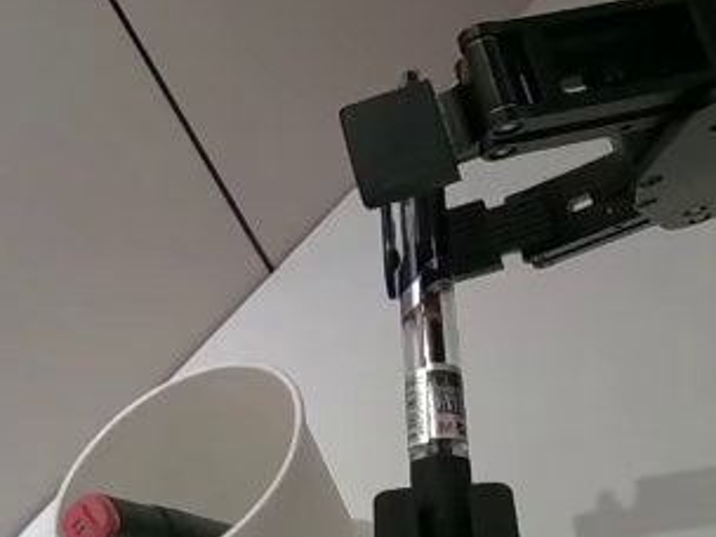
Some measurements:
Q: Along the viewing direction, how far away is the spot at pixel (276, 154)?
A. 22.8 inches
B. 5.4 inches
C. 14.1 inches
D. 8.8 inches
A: A
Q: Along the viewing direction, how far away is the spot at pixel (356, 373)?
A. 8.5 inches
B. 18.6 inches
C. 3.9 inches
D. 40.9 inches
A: B
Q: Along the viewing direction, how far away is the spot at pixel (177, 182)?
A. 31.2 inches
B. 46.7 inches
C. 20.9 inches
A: C
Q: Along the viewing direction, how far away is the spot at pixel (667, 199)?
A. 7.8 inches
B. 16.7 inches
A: A
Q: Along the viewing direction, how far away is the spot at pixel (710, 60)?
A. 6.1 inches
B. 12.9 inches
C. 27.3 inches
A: A
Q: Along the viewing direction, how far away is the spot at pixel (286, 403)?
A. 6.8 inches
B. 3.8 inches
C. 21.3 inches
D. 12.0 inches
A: D
